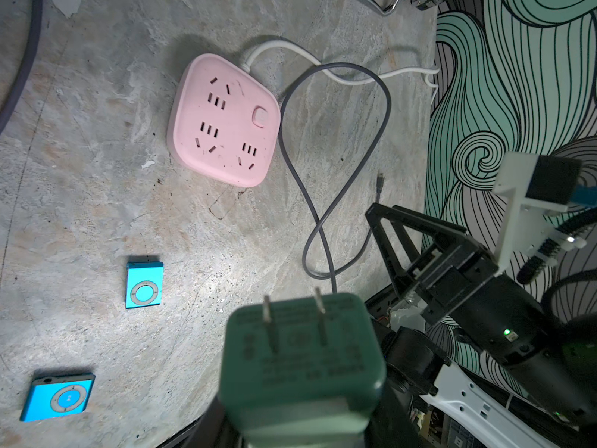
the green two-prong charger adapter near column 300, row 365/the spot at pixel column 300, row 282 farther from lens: spot at pixel column 300, row 282
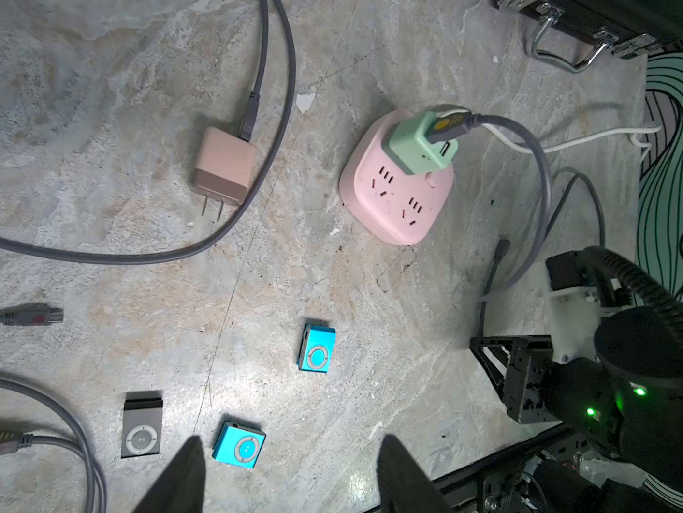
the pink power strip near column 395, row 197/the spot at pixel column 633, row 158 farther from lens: spot at pixel column 633, row 158
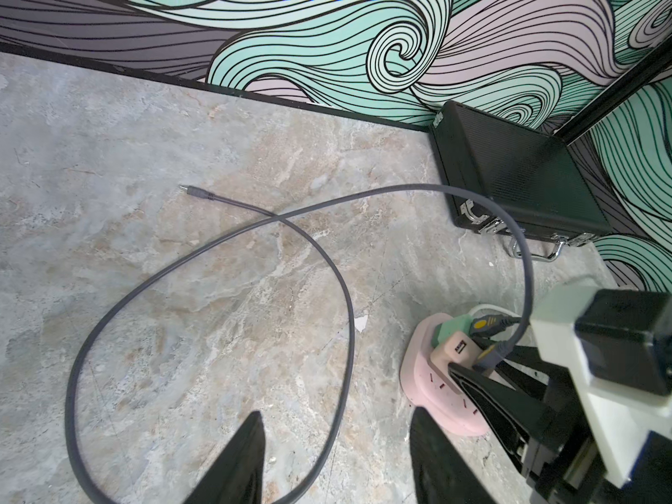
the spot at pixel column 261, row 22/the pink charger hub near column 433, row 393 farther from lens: spot at pixel column 261, row 22
